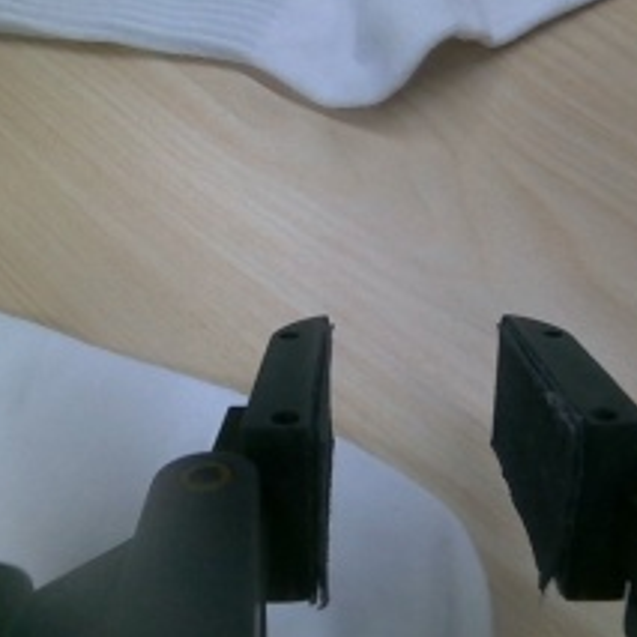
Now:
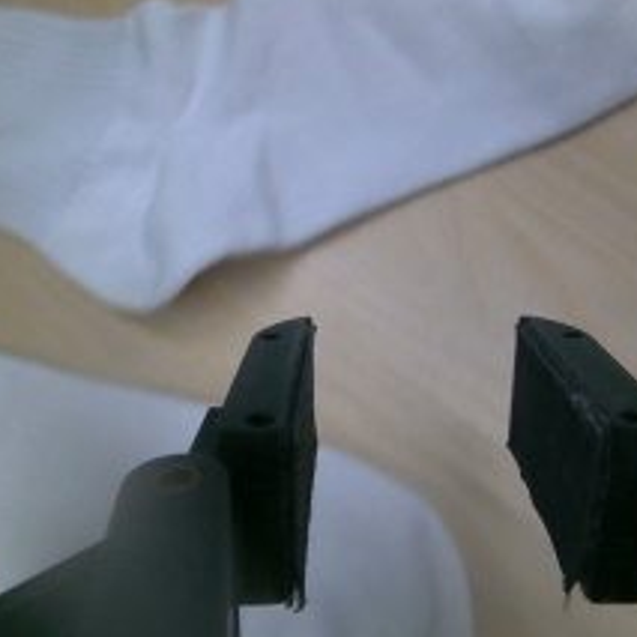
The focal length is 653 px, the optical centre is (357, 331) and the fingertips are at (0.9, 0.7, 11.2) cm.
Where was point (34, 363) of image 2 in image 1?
[57, 330]
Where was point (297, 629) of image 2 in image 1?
[321, 627]
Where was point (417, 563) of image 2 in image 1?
[434, 558]
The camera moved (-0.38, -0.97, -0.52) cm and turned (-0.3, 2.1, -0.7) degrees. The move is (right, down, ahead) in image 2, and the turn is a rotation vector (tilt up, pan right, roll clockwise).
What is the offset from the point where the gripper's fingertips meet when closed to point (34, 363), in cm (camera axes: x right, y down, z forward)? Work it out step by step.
Same point in image 1: (57, 330)
Lens distortion: small
Without the rotation = (57, 330) rotated by (0.3, -2.1, 0.7) degrees = (28, 323)
Disparity in y = 323 − 363 = -40 px
Pixels from centre = 323 − 331 = -8 px
Depth = (focal length × move down − pixels from centre × move ahead) ÷ disparity = (653 × (-0.97) − (-8) × (-0.52)) ÷ (-40) = (-633.41 − 4.16) ÷ (-40) = -637.57 ÷ (-40) = 15.9 cm
Right of the camera = (x − centre x) × depth ÷ focal length = (34 − 357) × 15.9 ÷ 653 = -7.9 cm
Down from the camera = (y − centre y) × depth ÷ focal length = (363 − 331) × 15.9 ÷ 653 = 0.8 cm
Offset = (right, down, depth) − fingertips = (-7.9, 0.8, 15.9) − (0.9, 0.7, 11.2) = (-8.8, 0.1, 4.7) cm
Would the fingertips close on that exact spot? no
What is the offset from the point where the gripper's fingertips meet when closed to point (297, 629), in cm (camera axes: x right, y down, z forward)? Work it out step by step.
Same point in image 1: (321, 627)
Lens distortion: small
Without the rotation = (321, 627) rotated by (0.3, -2.1, 0.7) degrees = (293, 623)
Disparity in y = 623 − 629 = -6 px, too small to triangulate
Depth by eye ≈ 14.2 cm
Right of the camera = (x − centre x) × depth ÷ focal length = (297 − 357) × 14.2 ÷ 653 = -1.3 cm
Down from the camera = (y − centre y) × depth ÷ focal length = (629 − 331) × 14.2 ÷ 653 = 6.5 cm
Offset = (right, down, depth) − fingertips = (-1.3, 6.5, 14.2) − (0.9, 0.7, 11.2) = (-2.2, 5.8, 3.0) cm
Would the fingertips close on that exact spot? no
